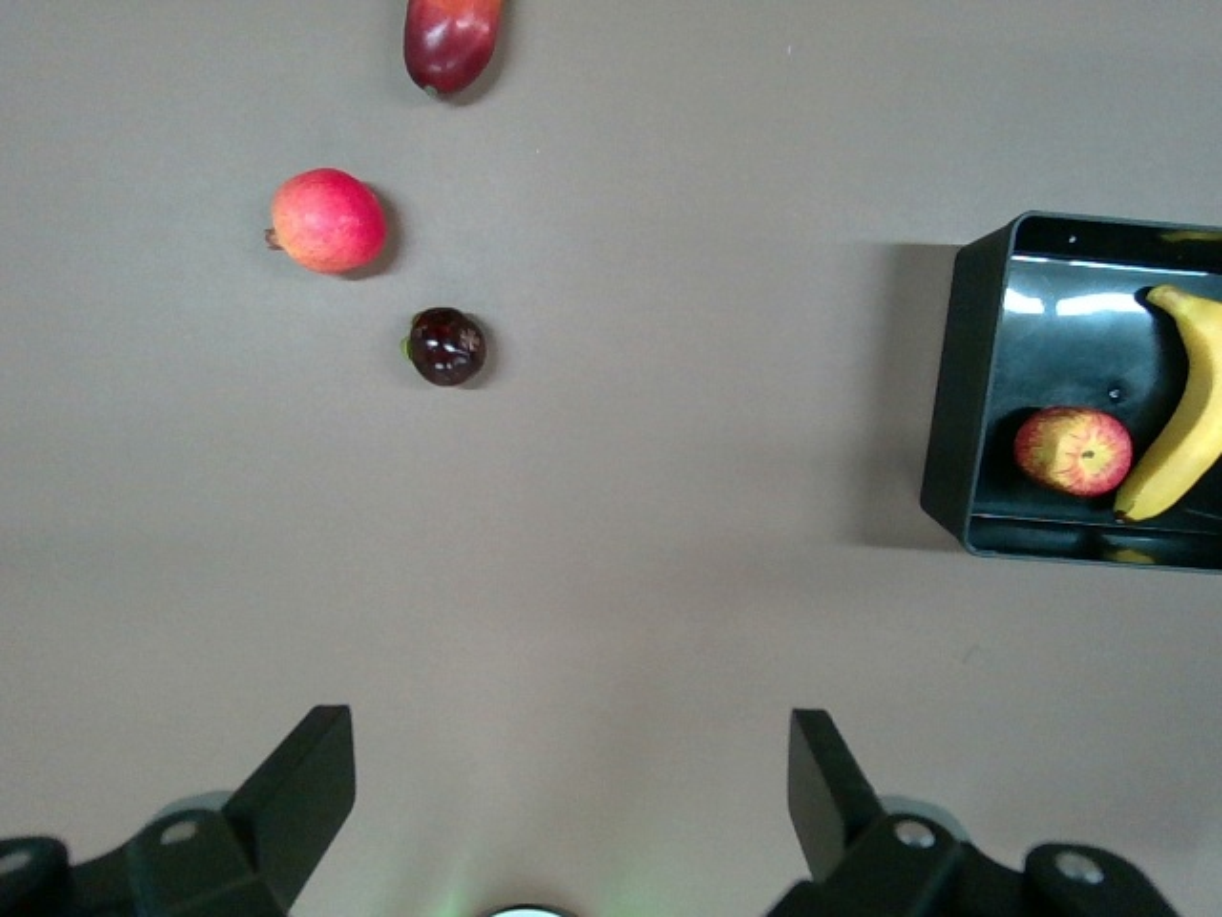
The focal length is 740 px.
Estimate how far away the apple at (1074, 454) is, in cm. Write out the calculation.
Physical size ≈ 6.7 cm
Edges: (1074, 407), (1074, 495)
Size in pixels = 495 - 407 = 88 px
Distance from the camera = focal length · physical size / size in pixels = 740 · 6.7 / 88 = 56.3 cm
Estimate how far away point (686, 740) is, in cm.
66.7
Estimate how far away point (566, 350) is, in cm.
61.0
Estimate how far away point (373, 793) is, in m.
0.675
